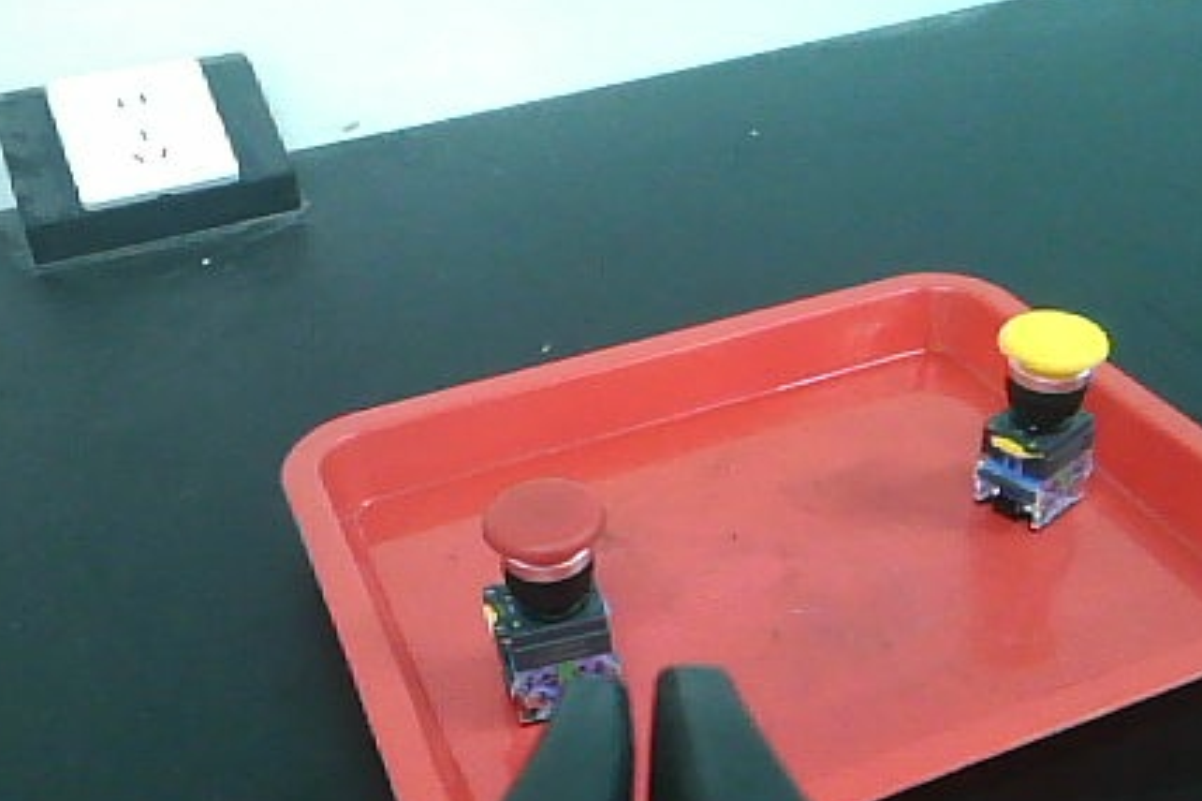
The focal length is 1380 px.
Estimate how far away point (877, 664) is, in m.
0.478
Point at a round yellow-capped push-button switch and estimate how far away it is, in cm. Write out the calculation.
Location: (1051, 341)
Edge pixels: (998, 344), (1107, 344)
Span in the image = 1107 − 998 = 109 px
Actual span ≈ 3.9 cm
Depth = focal length × actual span ÷ span in the image = 1380 × 3.9 ÷ 109 = 49.4 cm
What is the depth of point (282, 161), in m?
0.802
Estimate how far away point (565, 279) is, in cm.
73.0
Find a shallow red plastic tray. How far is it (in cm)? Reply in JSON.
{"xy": [776, 459], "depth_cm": 58.3}
